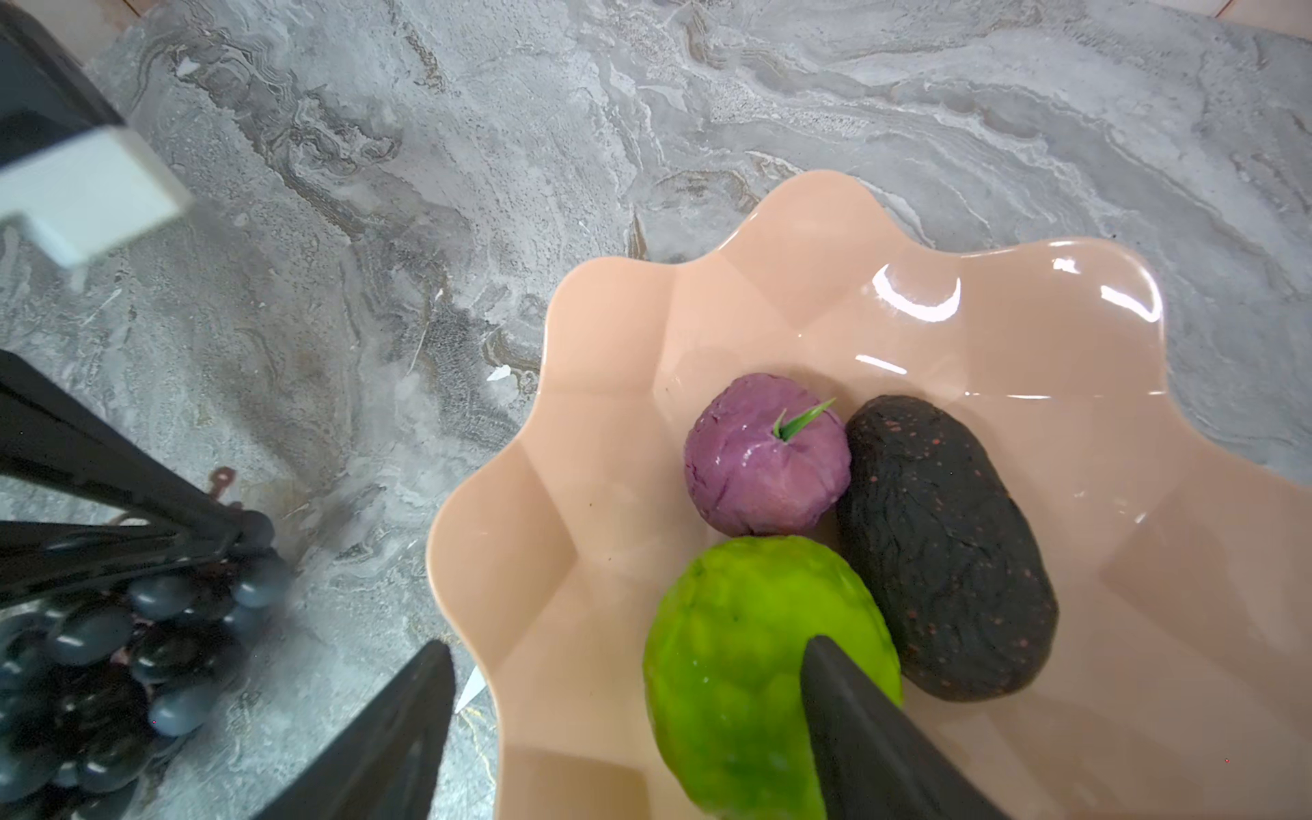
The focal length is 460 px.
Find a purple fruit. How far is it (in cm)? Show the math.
Location: (767, 459)
Opposite edges: (684, 456), (848, 451)
Size in pixels = sqrt((848 - 684)^2 + (456 - 451)^2) = 164 px
Actual size: about 5.5 cm
Depth = focal length * actual size / size in pixels = 460 * 5.5 / 164 = 15.4 cm
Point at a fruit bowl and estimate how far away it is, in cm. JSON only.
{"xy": [1159, 721], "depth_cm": 13.3}
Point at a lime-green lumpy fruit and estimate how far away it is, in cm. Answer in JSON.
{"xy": [767, 593], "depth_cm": 11.7}
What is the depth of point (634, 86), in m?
0.29
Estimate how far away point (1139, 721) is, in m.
0.14
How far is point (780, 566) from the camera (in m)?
0.12
